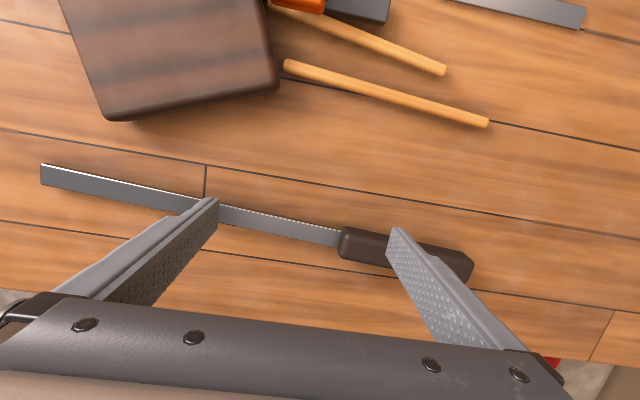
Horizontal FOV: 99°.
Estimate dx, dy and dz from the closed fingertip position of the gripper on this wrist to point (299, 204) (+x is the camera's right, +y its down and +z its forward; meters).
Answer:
(-0.015, -0.015, 0.133)

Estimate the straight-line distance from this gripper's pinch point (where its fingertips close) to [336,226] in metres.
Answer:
0.147

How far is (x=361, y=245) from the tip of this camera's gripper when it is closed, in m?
0.132

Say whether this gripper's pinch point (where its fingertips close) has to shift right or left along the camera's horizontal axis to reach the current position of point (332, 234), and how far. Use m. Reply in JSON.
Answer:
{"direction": "right", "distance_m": 0.026}

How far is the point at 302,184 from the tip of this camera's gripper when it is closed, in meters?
0.133

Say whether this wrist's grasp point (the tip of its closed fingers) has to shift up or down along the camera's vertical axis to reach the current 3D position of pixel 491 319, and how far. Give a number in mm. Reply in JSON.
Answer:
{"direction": "down", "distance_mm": 28}

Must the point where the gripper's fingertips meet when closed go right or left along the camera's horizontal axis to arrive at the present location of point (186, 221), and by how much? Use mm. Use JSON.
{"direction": "left", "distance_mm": 63}

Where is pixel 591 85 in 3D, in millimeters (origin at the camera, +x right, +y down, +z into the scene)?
(313, -132, 317)

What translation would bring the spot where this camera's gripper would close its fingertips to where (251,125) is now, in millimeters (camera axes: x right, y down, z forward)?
(-67, -106, 106)

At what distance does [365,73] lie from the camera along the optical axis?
303 mm

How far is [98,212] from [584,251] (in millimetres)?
633

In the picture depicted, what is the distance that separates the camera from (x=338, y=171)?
33.1 cm

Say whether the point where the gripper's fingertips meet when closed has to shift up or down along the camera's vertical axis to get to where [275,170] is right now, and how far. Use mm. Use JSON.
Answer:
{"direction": "up", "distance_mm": 56}

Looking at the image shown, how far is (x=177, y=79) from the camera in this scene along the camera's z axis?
0.265m

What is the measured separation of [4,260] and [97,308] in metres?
0.440

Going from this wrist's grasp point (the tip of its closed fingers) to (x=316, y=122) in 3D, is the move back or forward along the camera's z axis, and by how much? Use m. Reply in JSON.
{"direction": "forward", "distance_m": 0.108}

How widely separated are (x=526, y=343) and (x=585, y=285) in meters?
0.118

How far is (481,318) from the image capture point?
11.1cm

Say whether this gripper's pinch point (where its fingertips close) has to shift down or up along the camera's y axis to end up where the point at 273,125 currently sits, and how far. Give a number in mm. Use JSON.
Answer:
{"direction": "up", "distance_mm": 106}

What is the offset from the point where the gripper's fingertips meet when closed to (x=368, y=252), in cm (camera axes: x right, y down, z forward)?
(6.8, 4.1, 11.6)
